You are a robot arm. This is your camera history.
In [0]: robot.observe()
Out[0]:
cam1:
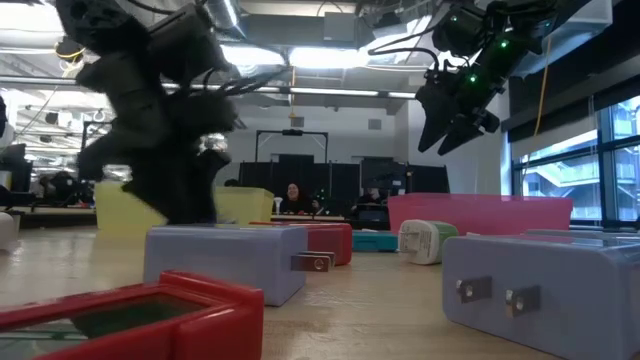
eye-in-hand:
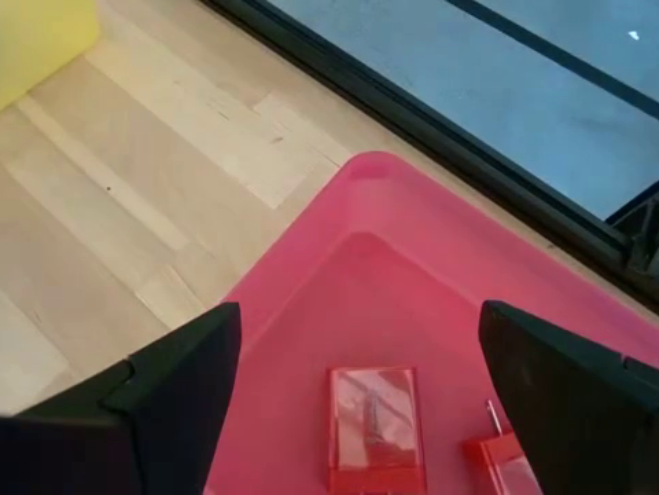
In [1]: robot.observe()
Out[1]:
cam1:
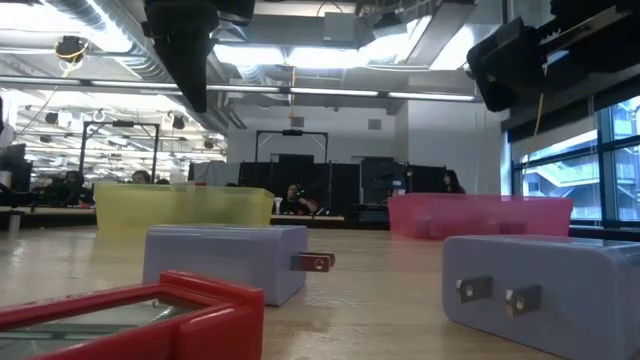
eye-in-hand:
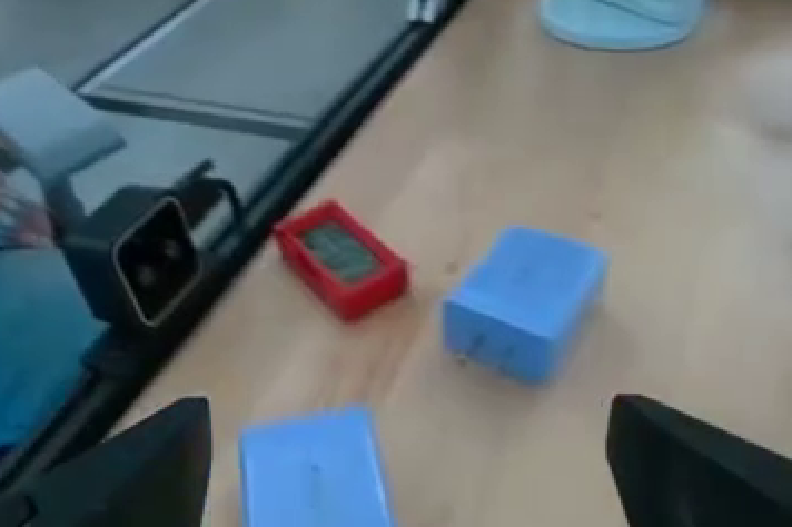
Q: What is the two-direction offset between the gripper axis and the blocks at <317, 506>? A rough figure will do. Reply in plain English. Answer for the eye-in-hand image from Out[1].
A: The sideways and vertical offset from the gripper's axis to the blocks at <317, 506> is 2 cm left and 8 cm down.
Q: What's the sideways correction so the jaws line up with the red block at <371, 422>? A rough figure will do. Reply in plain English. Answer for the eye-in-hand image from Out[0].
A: Taken left-right from the claw, the red block at <371, 422> is located 1 cm right.
